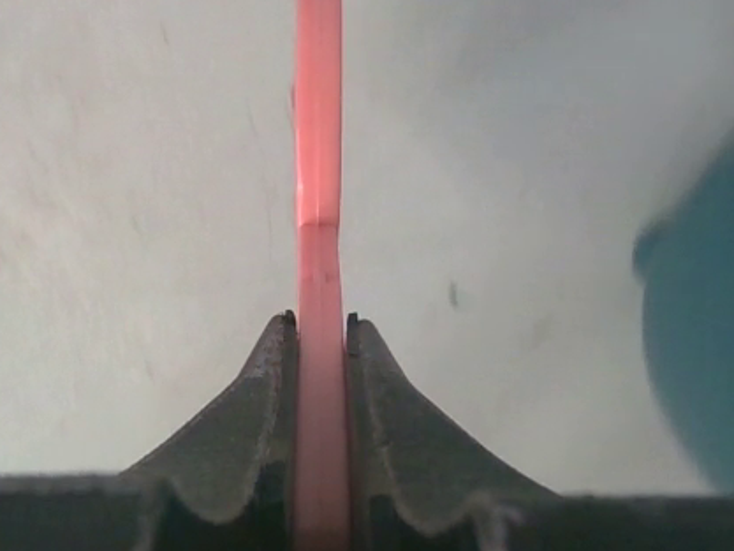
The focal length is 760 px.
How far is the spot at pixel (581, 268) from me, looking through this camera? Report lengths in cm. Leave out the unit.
38.1

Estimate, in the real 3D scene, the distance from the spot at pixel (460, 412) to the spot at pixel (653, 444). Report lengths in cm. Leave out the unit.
10.4

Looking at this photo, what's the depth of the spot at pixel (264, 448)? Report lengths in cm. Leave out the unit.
8.5

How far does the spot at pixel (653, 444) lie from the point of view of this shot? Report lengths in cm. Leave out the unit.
40.9

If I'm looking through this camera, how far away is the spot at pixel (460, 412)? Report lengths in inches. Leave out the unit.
15.7

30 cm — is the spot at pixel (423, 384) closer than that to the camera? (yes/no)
no

